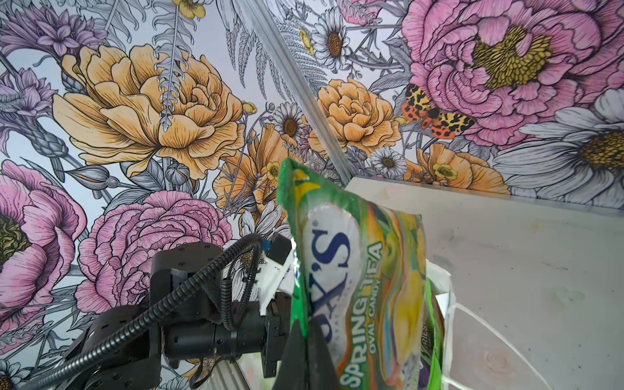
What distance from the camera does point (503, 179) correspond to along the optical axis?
50.8cm

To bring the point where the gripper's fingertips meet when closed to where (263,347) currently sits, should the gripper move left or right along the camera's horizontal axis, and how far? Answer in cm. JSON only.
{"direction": "left", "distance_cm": 5.0}

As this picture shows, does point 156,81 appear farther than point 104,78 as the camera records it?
Yes

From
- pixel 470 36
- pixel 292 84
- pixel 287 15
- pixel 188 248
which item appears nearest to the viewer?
pixel 188 248

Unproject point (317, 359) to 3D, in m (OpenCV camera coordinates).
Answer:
(0.004, 0.044, 0.067)

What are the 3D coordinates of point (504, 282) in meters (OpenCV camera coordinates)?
(0.387, 0.137, 0.423)

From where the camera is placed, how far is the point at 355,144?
75.2 centimetres

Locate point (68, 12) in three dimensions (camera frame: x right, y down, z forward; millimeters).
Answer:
(-414, -319, 385)

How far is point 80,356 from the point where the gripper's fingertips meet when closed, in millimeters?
215

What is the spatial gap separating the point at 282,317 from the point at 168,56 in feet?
1.834

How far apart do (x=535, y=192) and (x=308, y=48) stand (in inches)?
24.59

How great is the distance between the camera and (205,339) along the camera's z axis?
245mm

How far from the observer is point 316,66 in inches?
23.83

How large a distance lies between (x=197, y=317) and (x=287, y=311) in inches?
3.87

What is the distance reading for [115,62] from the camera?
16.99 inches

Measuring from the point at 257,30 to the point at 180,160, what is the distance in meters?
0.382

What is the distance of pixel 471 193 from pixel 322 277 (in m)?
0.643

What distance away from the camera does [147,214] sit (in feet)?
1.684

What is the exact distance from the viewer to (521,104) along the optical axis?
38.4 cm

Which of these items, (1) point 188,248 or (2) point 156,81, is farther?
(2) point 156,81

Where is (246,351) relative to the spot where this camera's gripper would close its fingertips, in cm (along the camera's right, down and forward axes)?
(-6.9, 11.1, 16.6)

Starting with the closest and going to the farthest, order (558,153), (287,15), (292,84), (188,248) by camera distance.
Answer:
1. (188,248)
2. (558,153)
3. (287,15)
4. (292,84)

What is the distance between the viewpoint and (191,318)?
23.3cm

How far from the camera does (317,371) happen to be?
63mm

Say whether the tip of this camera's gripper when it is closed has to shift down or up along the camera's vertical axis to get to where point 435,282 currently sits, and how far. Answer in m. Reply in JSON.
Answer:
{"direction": "down", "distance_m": 0.042}

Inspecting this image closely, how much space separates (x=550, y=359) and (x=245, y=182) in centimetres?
69.8

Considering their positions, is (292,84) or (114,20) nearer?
(114,20)
